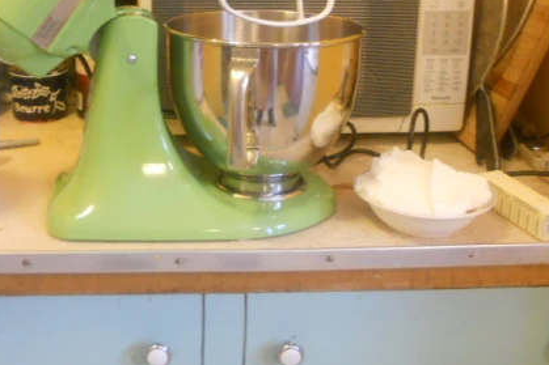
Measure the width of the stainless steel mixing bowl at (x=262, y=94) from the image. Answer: 21.2 centimeters
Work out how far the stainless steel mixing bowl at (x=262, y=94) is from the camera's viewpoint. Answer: 105.7 centimeters
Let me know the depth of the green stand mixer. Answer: 107.3 centimeters
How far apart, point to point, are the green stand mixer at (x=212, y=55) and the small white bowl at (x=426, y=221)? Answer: 29.5 centimeters
